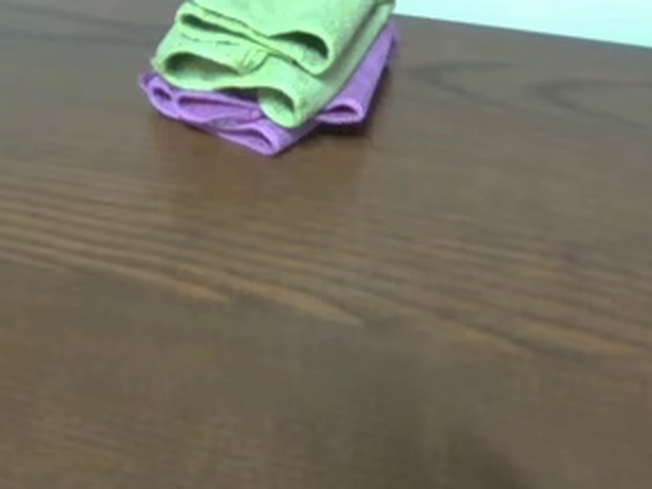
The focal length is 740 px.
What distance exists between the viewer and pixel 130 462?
10.72 inches

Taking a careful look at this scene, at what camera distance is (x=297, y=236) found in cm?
37.7

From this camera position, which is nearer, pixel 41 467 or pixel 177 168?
pixel 41 467

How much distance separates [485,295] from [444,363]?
50mm

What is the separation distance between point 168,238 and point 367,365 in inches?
4.93

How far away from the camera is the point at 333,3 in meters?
0.436

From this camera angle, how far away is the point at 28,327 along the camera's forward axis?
0.322 metres

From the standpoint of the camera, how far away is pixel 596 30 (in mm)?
607

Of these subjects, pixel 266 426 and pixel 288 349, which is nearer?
pixel 266 426

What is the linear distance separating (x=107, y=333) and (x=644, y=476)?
0.225 metres

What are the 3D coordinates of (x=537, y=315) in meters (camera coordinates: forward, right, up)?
(0.341, 0.098, -0.033)

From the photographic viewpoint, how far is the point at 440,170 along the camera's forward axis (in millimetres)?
429

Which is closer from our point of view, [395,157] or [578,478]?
[578,478]

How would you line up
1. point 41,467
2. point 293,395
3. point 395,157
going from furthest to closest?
point 395,157 > point 293,395 > point 41,467

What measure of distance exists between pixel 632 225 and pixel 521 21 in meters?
0.280

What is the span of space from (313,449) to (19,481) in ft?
0.353

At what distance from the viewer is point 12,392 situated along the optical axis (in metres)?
0.294

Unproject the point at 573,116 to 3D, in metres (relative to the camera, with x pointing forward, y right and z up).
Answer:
(0.487, 0.164, 0.085)

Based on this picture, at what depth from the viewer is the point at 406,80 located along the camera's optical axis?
1.690 ft

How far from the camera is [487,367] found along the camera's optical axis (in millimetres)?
315

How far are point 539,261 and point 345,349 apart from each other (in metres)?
0.118

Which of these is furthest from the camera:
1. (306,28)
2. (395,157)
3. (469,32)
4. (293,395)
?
(469,32)

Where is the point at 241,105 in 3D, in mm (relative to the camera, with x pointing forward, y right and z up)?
(425, -49, 80)
